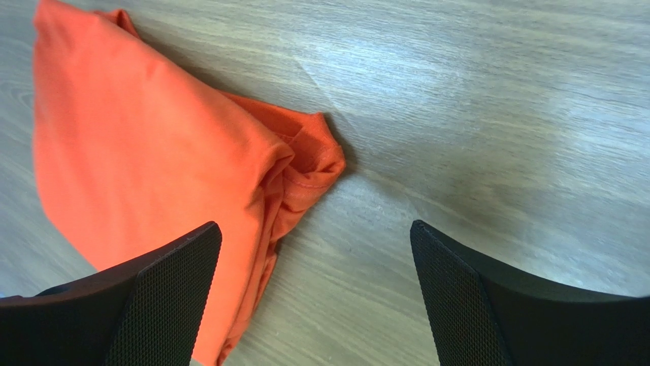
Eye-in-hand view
1. Compute the depth of the spot at x=612, y=121 in camera coordinates. Use a full sentence.
Along the camera's viewing axis, the spot at x=612, y=121 is 130 mm out.
2. Depth to the spot at x=525, y=170, please. Use a full sentence.
From the look of it, the spot at x=525, y=170 is 148 mm from the camera.
3. What depth does the camera see the spot at x=573, y=190 at? Use a full sentence.
The range from the camera to the spot at x=573, y=190 is 141 mm.
4. Is the separation between the spot at x=595, y=322 and the camera under 19 mm? (yes/no)
no
5. Find the distance between the spot at x=613, y=169 and the camera. Use a full sentence.
From the lens, the spot at x=613, y=169 is about 133 mm away.
6. Is distance camera to the spot at x=224, y=98 smaller than 400 mm? (yes/no)
yes
7. Depth estimate for the spot at x=400, y=39, please. Use a full sentence.
The camera is separated from the spot at x=400, y=39 by 160 mm.
